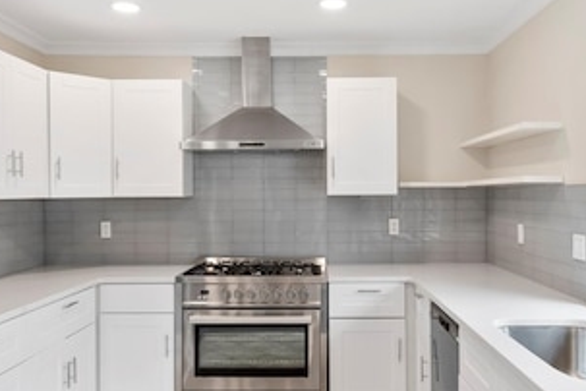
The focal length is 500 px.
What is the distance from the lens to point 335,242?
358 centimetres

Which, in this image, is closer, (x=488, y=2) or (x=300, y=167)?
(x=488, y=2)

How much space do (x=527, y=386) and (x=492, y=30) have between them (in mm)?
2524

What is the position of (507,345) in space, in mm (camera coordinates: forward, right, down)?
(1627, 715, 495)

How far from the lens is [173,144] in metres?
3.30

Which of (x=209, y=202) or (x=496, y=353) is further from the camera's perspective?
(x=209, y=202)

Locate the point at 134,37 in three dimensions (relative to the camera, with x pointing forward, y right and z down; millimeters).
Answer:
(3425, -1070, -1076)

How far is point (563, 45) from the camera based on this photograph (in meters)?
2.39

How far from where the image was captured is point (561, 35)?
2.40 metres

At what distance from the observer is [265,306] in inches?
116

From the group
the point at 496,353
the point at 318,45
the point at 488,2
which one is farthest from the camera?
the point at 318,45

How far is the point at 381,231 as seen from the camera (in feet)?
11.7

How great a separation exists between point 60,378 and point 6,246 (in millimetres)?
1029

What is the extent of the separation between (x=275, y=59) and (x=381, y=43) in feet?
2.50

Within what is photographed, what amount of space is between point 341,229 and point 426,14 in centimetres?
153

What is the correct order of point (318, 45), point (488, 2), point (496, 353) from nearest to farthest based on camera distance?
point (496, 353) → point (488, 2) → point (318, 45)

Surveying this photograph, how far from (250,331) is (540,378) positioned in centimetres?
189

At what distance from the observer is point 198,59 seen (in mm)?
3601

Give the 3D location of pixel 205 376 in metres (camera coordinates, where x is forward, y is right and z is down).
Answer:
(3.00, -0.51, 1.07)

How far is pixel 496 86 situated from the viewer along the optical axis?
3.36 meters

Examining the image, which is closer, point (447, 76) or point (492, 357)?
point (492, 357)

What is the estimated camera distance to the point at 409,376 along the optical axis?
297 cm

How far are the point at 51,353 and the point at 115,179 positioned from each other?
1.16m
